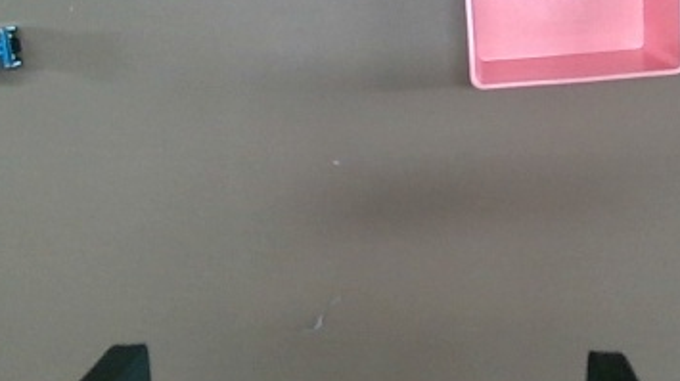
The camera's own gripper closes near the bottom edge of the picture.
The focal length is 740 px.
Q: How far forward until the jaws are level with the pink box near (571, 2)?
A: 40.0 centimetres
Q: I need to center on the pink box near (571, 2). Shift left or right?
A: right
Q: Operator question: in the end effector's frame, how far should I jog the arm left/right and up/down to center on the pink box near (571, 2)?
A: 12.4 centimetres right, 8.5 centimetres up
